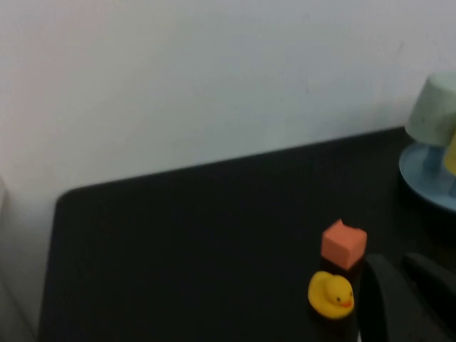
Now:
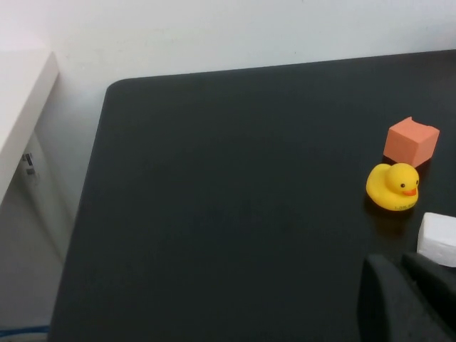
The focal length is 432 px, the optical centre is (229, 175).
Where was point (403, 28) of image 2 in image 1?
[327, 119]
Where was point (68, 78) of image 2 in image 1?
[15, 194]
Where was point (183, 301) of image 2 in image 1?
out of view
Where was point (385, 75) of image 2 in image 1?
[316, 165]
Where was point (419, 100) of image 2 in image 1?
[348, 192]
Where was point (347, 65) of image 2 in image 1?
[282, 157]
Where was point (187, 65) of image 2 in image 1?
[134, 169]
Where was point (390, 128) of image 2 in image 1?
[324, 234]
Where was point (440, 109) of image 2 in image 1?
[367, 200]
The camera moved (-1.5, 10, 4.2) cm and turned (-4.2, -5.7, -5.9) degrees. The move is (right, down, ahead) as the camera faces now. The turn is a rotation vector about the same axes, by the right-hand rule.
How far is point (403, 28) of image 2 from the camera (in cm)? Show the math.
Match in image 1: (327, 119)
Lens distortion: small
Corrected for the turn = (327, 119) rotated by (4.2, 5.7, 5.9) degrees = (382, 97)
Parallax in y = 97 - 28 = 69 px
Pixels from centre = 97 - 175 = -78 px
Depth = (focal length · move down - pixels from centre · move ahead) / parallax = (432 · 10 - (-78) · 4.2) / 69 = (4320 - (-327.6)) / 69 = 4647.6 / 69 = 67.4 cm
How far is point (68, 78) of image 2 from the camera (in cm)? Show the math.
Match in image 1: (15, 194)
Lens distortion: small
Corrected for the turn = (15, 194) rotated by (4.2, 5.7, 5.9) degrees = (67, 143)
Parallax in y = 143 - 78 = 65 px
Pixels from centre = 143 - 175 = -32 px
Depth = (focal length · move down - pixels from centre · move ahead) / parallax = (432 · 10 - (-32) · 4.2) / 65 = (4320 - (-134.4)) / 65 = 4454.4 / 65 = 68.5 cm
